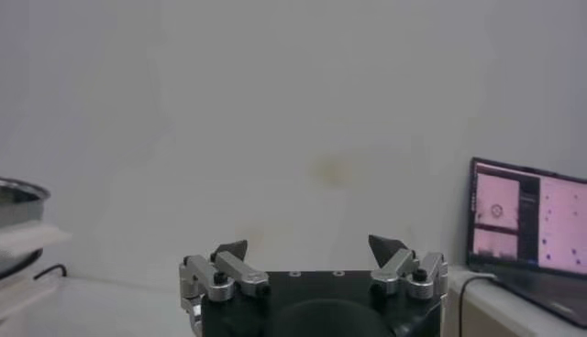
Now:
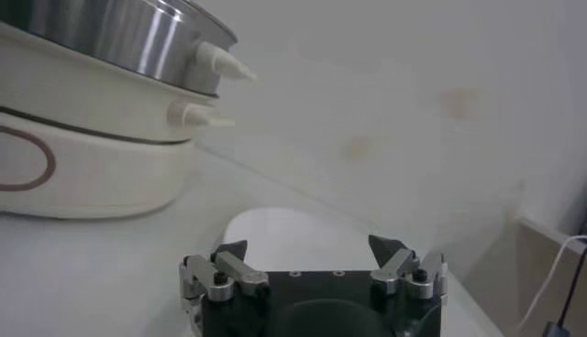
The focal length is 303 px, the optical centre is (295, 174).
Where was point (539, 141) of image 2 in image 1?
[410, 187]
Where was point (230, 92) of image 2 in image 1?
[105, 212]
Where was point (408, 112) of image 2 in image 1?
[287, 190]
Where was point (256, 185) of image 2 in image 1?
[143, 309]
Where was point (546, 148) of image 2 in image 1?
[417, 192]
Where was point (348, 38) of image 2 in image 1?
[212, 135]
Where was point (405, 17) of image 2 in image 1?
[260, 107]
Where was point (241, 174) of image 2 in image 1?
[127, 299]
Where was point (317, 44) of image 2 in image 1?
[184, 146]
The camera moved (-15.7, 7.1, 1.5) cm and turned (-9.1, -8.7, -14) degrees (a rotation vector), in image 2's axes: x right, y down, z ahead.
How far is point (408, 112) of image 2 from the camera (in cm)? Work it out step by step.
Same point in image 1: (287, 190)
Lens distortion: small
With the camera's turn undone = (287, 190) rotated by (9.1, 8.7, 14) degrees = (335, 145)
Disparity in x = 335 - 408 = -73 px
Pixels from centre = 335 - 295 = 40 px
Depth = (focal length · move right - pixels from centre · move ahead) / disparity = (303 · (-15.7) - 40 · 1.5) / (-73) = (-4757.1 - 60) / (-73) = -4817.1 / (-73) = 66.0 cm
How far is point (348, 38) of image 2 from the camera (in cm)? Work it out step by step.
Same point in image 1: (212, 135)
Lens distortion: small
With the camera's turn undone = (212, 135) rotated by (9.1, 8.7, 14) degrees = (275, 73)
Disparity in x = 275 - 348 = -73 px
Pixels from centre = 275 - 295 = -20 px
Depth = (focal length · move right - pixels from centre · move ahead) / disparity = (303 · (-15.7) - (-20) · 1.5) / (-73) = (-4757.1 - (-30)) / (-73) = -4727.1 / (-73) = 64.8 cm
